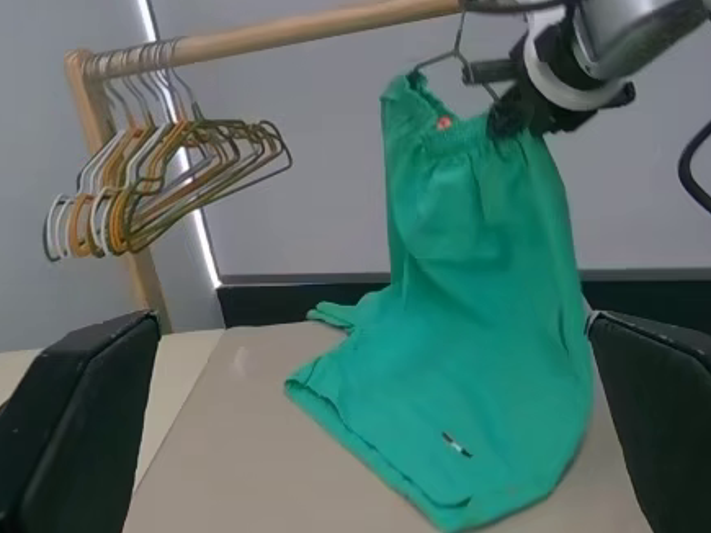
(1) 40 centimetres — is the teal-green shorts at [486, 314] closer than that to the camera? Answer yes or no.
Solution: no
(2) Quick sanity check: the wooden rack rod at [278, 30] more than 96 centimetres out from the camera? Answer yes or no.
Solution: no
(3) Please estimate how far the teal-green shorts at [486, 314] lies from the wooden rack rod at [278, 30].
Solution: 36.7 centimetres or so.
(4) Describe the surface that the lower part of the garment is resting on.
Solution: A smooth, pale beige tabletop
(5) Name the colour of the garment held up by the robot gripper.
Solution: Teal green
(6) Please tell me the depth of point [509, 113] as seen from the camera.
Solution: Roughly 46.6 centimetres from the viewpoint.
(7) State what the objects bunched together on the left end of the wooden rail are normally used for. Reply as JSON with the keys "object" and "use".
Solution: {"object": "clothes hangers", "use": "hanging up clothes"}
